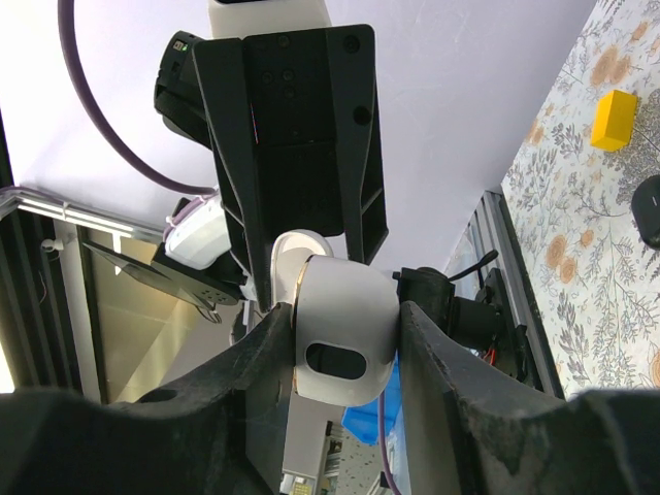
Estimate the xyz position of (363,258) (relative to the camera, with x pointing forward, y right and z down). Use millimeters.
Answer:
(186, 14, 5)

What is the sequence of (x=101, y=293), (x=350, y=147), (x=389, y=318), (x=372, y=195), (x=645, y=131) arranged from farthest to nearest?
(x=101, y=293), (x=645, y=131), (x=372, y=195), (x=350, y=147), (x=389, y=318)

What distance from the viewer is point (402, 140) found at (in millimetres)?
771

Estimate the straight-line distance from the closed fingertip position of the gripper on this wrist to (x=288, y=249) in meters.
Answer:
0.034

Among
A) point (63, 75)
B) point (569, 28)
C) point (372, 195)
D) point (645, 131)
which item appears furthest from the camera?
point (63, 75)

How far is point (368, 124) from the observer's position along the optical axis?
0.194m

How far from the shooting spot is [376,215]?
9.13 inches

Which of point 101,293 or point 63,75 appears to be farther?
point 101,293

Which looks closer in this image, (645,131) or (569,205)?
(645,131)

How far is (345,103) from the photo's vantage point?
19.6 centimetres

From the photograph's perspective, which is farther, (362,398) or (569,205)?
(569,205)

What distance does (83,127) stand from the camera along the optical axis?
33.80 inches

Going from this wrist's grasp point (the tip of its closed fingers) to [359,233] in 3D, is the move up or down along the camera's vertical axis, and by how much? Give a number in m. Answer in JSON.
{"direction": "up", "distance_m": 0.025}

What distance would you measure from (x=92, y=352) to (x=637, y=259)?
417.6 centimetres

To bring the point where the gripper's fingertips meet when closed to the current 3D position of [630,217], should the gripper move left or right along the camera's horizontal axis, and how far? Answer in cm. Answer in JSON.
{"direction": "right", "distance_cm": 26.0}

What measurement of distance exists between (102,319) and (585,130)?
13.122 ft

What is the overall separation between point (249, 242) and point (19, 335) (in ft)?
11.624

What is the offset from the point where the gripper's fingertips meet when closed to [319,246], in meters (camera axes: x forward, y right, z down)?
(0.015, -0.009, -0.020)

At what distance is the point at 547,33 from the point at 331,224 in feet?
1.974

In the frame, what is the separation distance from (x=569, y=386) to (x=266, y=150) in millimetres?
358

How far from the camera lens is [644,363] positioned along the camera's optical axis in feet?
1.045

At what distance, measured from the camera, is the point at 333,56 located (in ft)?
0.643

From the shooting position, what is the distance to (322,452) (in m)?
2.398

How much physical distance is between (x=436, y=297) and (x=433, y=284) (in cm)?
1.7

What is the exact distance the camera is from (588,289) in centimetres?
41.2

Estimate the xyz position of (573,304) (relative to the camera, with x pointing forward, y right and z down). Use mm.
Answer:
(428, 241, 57)

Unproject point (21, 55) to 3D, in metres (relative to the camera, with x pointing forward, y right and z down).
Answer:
(0.791, -0.534, -0.333)
